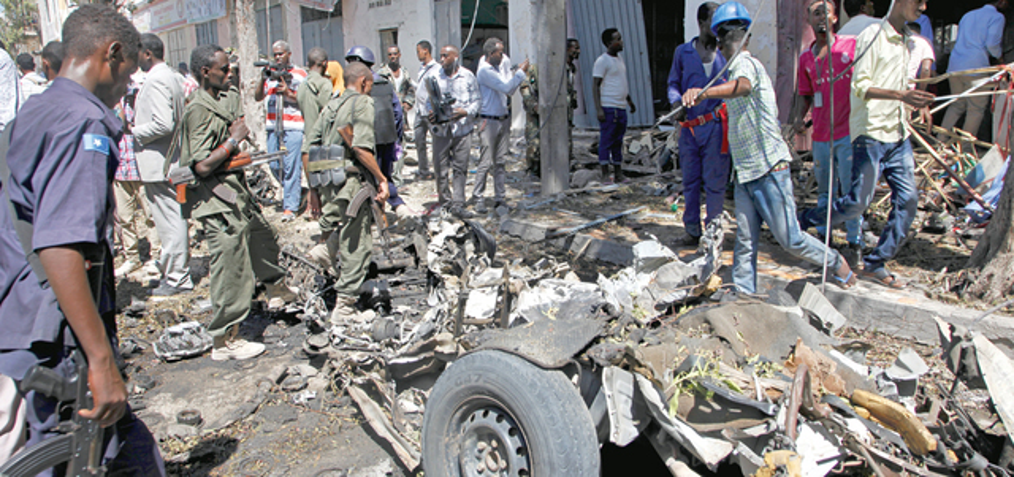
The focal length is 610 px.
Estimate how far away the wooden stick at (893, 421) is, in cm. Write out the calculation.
Endpoints: (858, 389), (933, 451)
Real size ≈ 31.0 cm
Size in pixels = √((933 - 858)² + (451 - 389)²) = 97 px
Distance = focal length × real size / size in pixels = 610 × 31.0 / 97 = 194.9 cm
